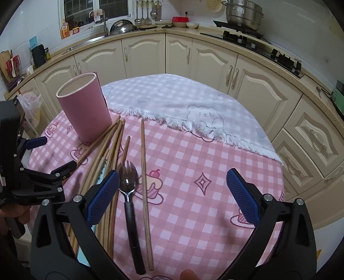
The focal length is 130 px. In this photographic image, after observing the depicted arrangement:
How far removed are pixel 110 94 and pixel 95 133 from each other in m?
0.153

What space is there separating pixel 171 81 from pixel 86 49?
94.9 cm

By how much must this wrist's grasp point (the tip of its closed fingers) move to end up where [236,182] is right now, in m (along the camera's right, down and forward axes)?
(0.049, 0.003, -0.037)

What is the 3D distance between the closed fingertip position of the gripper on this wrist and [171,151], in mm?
86

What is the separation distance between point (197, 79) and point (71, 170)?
3.286ft

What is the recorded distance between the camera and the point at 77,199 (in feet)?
0.200

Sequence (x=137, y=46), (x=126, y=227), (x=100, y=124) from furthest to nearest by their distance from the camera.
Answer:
(x=137, y=46) > (x=100, y=124) > (x=126, y=227)

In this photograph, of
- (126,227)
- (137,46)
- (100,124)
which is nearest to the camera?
(126,227)

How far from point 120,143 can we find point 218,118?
197 mm

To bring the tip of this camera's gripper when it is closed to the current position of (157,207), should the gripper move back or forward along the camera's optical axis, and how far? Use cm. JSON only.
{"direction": "forward", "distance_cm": 2.6}

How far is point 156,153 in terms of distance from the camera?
0.697ft

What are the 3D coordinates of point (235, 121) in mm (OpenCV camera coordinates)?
(133, -25, 263)

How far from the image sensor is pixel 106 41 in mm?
802

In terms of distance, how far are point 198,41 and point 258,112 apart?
618 mm

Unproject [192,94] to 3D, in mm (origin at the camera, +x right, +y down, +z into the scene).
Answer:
(47, -96, 322)

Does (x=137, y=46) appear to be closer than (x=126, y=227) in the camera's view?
No

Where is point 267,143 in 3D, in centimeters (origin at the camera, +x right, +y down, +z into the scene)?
(19.4, 2.1, 22.4)

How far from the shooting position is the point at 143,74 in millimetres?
1238

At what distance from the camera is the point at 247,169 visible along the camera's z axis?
19.1 centimetres

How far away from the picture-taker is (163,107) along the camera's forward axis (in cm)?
28.3

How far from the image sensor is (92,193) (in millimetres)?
72

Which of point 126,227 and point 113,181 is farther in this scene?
point 126,227

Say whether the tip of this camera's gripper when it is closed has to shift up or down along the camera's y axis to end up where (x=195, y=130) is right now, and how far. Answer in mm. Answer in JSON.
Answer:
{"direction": "up", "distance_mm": 40}

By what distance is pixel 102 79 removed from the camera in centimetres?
101.4

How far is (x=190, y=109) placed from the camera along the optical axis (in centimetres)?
27.9

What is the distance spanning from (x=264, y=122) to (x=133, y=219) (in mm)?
748

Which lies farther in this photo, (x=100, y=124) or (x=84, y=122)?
(x=100, y=124)
